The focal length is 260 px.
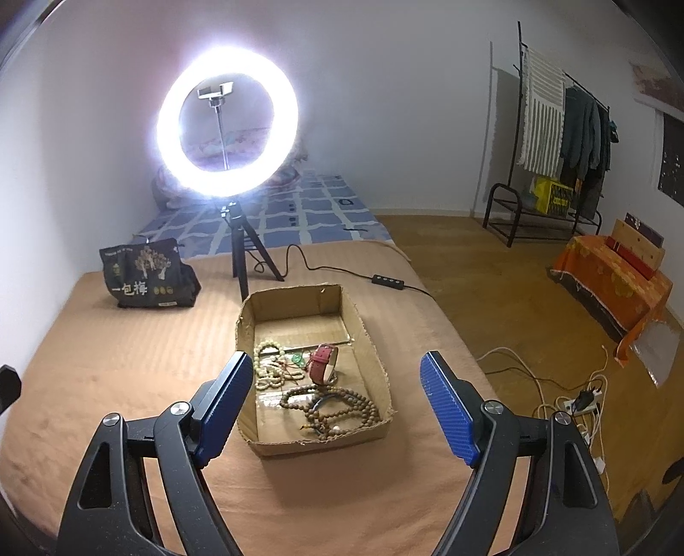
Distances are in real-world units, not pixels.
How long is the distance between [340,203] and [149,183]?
3.053 ft

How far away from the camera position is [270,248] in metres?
0.69

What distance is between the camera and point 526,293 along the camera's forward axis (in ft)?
3.57

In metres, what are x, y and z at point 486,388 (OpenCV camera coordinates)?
(0.234, 0.163, 0.339)

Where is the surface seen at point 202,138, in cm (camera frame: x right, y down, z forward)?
(-68.3, -74.7, 107.0)

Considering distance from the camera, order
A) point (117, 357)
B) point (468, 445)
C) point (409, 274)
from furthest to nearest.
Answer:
point (409, 274) → point (117, 357) → point (468, 445)

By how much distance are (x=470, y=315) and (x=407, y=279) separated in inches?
22.74

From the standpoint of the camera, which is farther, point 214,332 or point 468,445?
point 214,332

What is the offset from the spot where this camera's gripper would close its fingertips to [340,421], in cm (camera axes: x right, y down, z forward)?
(0.5, 13.6, 16.9)

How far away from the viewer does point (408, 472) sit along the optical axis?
0.24 metres

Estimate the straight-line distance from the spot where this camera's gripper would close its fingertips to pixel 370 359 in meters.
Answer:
0.22

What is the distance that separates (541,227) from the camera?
6.135ft

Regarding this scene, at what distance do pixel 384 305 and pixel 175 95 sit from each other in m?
0.56

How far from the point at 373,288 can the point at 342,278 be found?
0.244 ft

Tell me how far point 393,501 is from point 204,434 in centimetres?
26.8

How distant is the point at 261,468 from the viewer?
0.25m

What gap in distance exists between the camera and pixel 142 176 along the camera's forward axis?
0.89 m

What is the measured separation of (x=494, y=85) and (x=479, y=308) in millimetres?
1763

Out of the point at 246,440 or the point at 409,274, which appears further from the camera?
the point at 409,274

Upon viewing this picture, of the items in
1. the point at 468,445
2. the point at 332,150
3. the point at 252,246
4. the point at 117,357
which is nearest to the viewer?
the point at 468,445

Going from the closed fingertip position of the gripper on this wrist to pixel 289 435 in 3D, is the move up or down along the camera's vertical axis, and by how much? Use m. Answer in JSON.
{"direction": "down", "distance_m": 0.148}

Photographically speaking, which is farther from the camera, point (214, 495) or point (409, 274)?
point (409, 274)

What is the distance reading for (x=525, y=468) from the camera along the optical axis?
0.22 m

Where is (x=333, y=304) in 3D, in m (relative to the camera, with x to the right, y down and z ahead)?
(-0.005, 0.035, 0.463)

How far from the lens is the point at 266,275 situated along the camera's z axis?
591 millimetres

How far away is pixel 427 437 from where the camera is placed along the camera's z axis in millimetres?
281

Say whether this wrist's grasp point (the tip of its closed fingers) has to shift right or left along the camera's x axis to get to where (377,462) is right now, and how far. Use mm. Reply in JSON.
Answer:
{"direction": "right", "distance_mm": 47}
